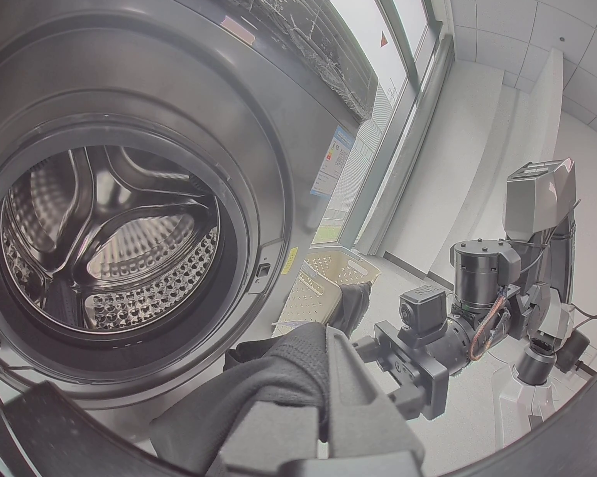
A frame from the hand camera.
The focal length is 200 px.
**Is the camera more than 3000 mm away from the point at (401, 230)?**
no

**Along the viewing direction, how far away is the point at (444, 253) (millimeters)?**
~1982 mm

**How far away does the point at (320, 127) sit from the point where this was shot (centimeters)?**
~23.6 cm

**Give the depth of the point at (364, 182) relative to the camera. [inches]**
~70.2 in

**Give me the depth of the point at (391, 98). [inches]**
~57.1 in

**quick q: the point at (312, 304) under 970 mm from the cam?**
yes

